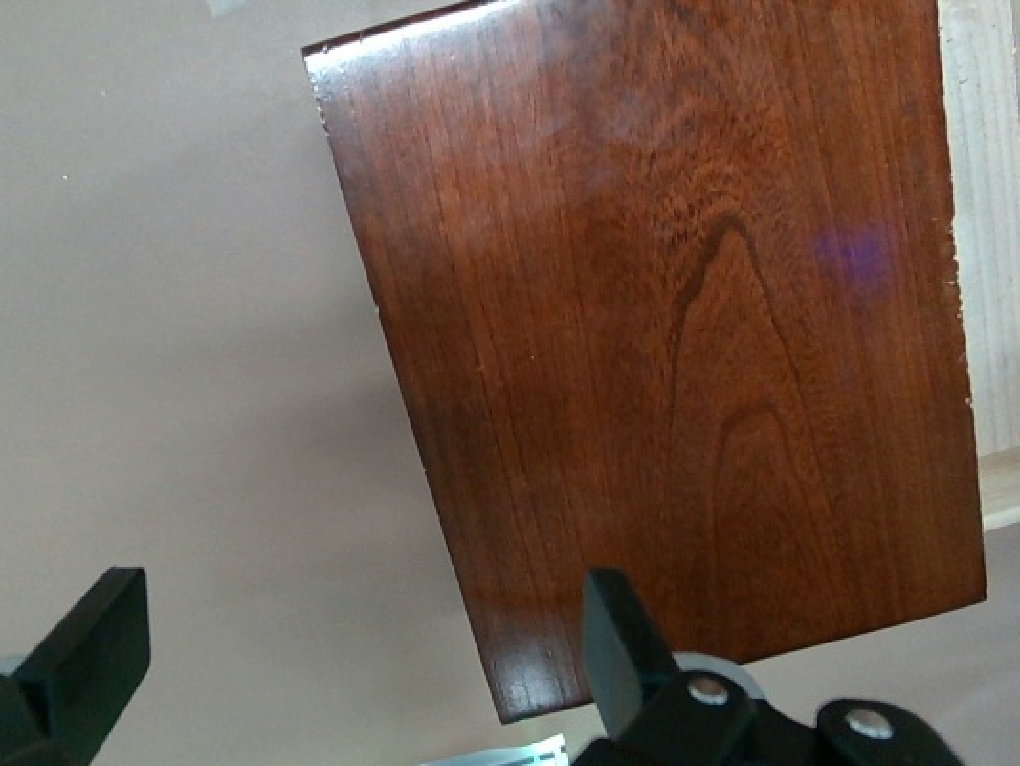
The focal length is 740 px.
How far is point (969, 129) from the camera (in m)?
0.41
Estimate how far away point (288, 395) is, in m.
0.55
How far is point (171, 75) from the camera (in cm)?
49.6
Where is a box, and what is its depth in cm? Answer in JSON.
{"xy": [678, 288], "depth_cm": 32.6}
